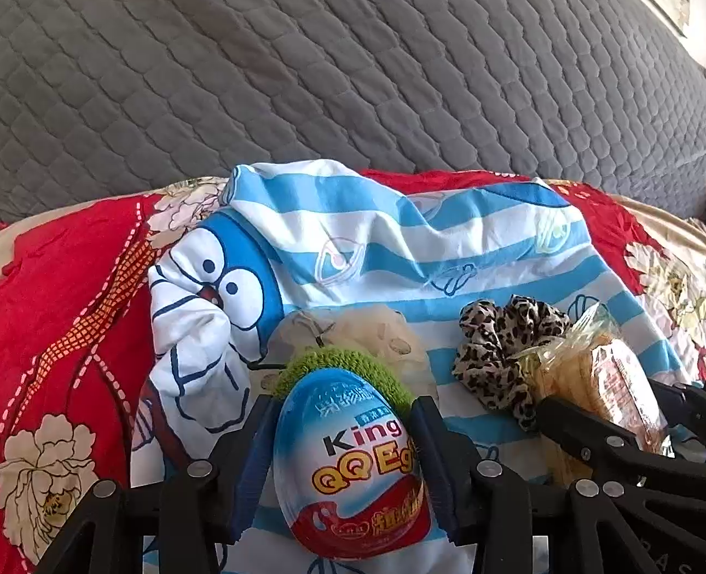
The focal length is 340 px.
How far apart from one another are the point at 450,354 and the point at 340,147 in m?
0.33

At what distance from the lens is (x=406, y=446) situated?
0.10 metres

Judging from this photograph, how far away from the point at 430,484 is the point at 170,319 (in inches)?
5.01

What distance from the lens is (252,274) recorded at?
0.582ft

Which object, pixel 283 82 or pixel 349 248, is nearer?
pixel 349 248

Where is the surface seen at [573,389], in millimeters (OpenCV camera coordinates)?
(94, 41, 116)

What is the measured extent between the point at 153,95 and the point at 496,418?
0.48m

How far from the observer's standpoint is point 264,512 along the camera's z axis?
11.6 cm

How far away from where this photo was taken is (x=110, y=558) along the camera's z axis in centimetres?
3.7

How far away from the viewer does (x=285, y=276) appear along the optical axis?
188 mm

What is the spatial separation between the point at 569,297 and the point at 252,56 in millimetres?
414

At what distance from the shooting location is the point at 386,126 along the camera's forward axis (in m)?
0.41

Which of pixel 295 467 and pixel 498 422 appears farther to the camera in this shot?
pixel 498 422

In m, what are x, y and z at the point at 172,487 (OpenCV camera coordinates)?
(-0.043, 0.047, 0.062)

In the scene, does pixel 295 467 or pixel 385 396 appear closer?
pixel 295 467

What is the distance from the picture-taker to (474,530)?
0.192ft

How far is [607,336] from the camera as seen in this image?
0.12m

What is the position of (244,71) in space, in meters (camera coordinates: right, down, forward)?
(-0.129, -0.266, 0.337)

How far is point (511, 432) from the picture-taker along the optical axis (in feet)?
0.51

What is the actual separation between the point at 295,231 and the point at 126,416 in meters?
0.14

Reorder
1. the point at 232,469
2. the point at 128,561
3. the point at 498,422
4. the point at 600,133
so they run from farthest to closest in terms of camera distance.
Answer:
the point at 600,133, the point at 498,422, the point at 232,469, the point at 128,561

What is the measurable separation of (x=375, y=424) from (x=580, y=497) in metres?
0.06

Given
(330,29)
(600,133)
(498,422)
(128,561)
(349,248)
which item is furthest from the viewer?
(600,133)
